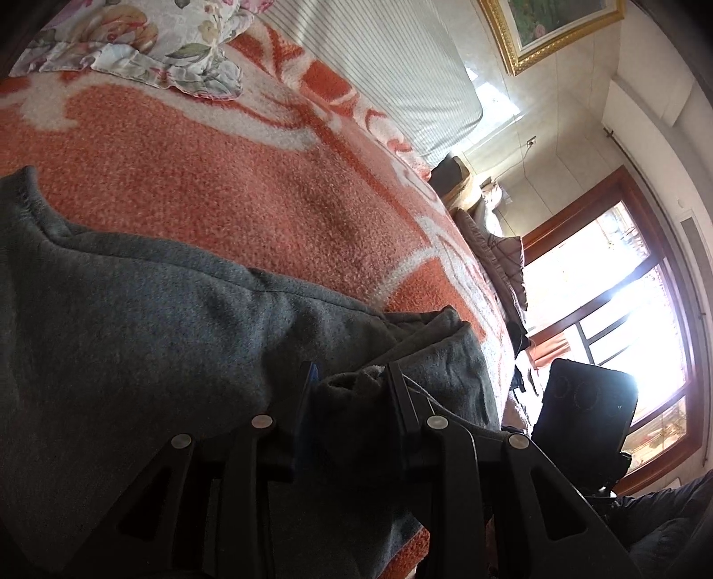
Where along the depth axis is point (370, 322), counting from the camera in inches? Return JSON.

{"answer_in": 8}

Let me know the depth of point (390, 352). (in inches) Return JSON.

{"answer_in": 7}

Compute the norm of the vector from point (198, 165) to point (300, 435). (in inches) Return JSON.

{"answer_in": 7}

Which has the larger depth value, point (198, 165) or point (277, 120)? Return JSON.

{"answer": "point (277, 120)"}

